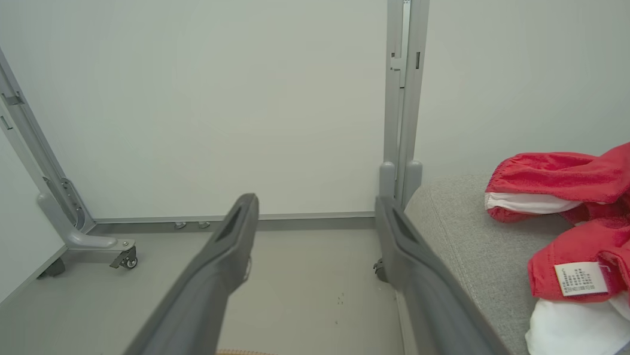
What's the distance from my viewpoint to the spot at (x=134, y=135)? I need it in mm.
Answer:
787 mm
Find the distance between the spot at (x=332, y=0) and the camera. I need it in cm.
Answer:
61.1 cm
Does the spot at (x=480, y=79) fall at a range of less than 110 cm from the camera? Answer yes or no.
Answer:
yes
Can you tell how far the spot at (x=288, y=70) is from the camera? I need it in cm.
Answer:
68.6 cm
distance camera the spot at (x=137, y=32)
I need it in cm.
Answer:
65.7 cm
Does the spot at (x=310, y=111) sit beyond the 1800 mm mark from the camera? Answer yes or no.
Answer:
no
